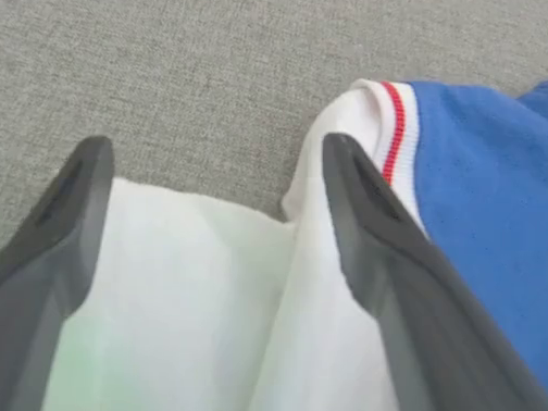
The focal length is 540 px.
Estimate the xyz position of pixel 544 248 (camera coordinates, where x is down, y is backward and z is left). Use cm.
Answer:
(1.0, -14.9, -6.9)

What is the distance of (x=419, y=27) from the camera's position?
195mm

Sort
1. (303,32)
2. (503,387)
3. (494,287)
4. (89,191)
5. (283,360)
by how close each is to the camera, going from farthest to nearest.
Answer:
(303,32)
(494,287)
(283,360)
(89,191)
(503,387)

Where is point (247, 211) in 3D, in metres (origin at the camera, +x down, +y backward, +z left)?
(0.001, -0.135, 0.007)

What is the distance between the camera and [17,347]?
6.6 centimetres

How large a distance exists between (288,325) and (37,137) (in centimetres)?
7.8

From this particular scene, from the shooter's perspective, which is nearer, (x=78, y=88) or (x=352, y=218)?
(x=352, y=218)

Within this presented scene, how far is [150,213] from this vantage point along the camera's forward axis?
0.128 m

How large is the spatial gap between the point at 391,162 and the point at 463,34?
0.293ft

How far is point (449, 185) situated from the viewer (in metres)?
0.150

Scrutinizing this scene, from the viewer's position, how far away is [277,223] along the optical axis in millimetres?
136

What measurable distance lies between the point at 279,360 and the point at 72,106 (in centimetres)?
8.4

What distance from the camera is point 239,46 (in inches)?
6.52

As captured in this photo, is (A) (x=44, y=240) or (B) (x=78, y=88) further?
(B) (x=78, y=88)

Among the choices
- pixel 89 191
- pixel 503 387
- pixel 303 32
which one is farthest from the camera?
pixel 303 32

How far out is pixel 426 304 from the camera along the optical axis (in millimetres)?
74

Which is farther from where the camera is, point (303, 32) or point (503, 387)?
point (303, 32)

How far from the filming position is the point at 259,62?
16.5 cm

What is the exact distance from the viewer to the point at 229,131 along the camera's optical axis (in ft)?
0.488

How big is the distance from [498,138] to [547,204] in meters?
0.021

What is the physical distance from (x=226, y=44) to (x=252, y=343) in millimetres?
92

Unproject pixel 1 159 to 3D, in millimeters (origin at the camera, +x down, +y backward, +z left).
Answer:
(-11, -126, 69)

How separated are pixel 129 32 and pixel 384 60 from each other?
86 millimetres
